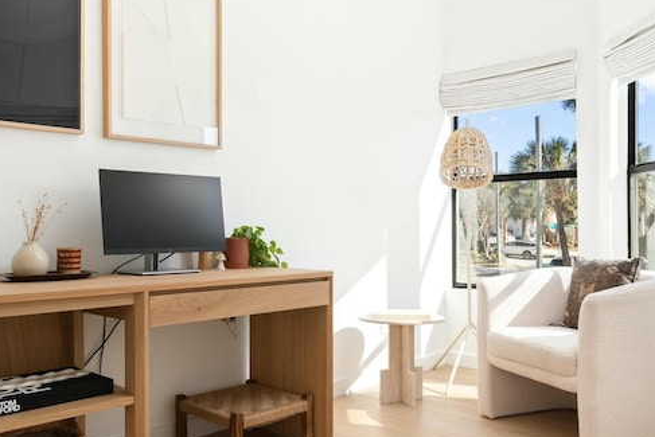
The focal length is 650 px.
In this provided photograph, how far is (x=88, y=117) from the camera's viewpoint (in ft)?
8.29

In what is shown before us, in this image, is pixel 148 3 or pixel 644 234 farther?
pixel 644 234

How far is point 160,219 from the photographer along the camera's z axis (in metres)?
2.59

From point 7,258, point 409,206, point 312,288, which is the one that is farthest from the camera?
point 409,206

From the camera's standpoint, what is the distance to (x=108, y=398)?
2.09 m

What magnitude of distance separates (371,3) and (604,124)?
1544mm

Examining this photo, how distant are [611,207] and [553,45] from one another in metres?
1.10

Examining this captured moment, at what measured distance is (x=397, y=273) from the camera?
13.4 ft

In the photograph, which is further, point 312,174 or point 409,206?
point 409,206

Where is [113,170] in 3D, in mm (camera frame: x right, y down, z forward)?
(-839, -190, 2541)

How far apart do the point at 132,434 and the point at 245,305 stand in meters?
0.60

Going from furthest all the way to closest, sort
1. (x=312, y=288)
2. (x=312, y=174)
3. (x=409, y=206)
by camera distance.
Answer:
(x=409, y=206) → (x=312, y=174) → (x=312, y=288)

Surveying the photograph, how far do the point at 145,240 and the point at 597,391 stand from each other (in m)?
1.89

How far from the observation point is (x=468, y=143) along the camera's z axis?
3.98m

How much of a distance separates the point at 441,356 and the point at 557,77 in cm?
195

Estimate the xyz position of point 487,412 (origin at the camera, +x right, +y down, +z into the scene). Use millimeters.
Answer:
(790, 957, 3247)

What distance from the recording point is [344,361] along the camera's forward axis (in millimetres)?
3701

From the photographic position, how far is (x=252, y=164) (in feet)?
10.4

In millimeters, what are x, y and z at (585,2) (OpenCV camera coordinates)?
(1565, -1313, 3981)

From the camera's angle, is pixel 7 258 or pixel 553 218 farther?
pixel 553 218

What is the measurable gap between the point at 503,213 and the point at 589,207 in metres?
0.66

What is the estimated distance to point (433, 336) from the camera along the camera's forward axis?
446 cm

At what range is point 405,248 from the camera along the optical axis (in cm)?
416
